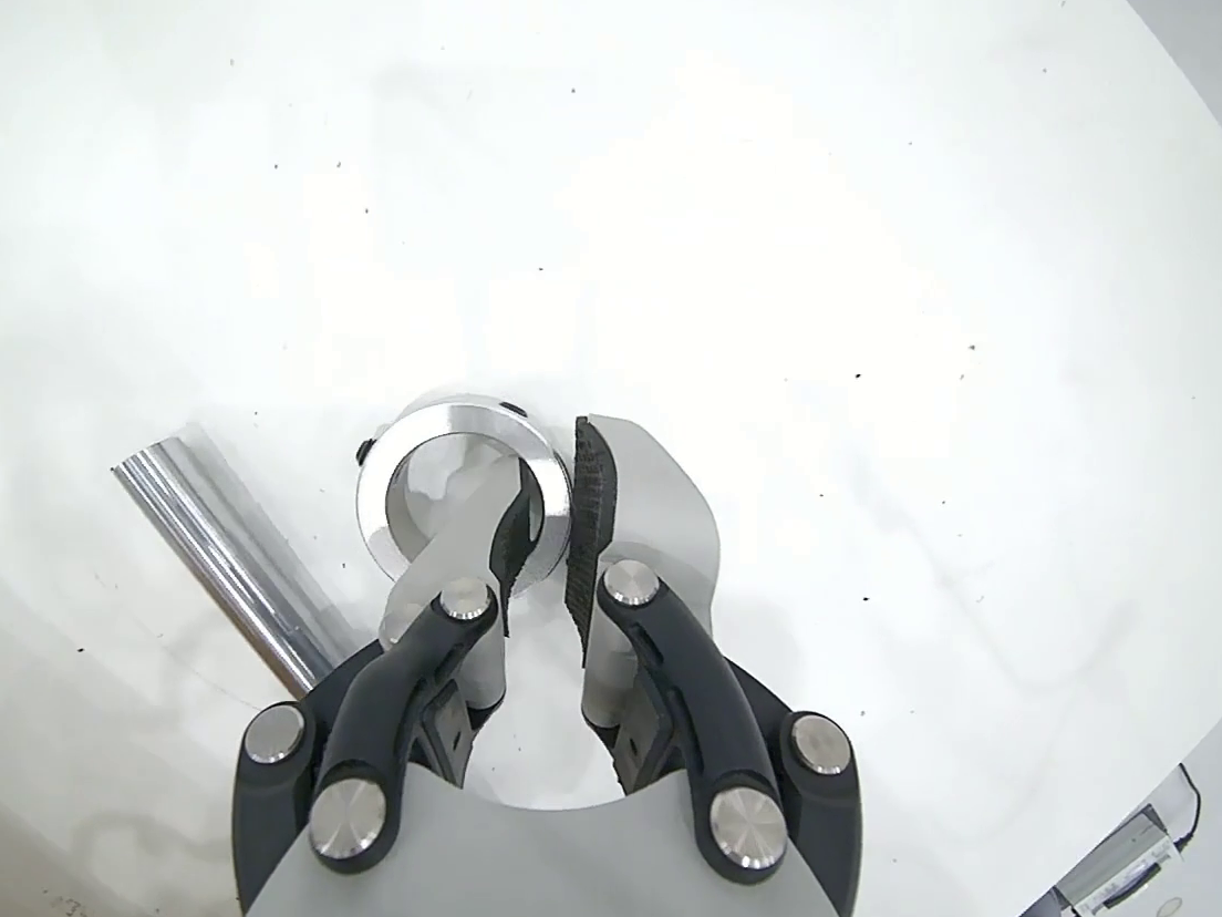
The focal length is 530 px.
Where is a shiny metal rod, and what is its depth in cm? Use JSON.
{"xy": [167, 481], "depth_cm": 11.8}
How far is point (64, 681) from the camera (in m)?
0.14
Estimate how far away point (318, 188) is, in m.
0.12
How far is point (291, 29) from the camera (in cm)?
10.8
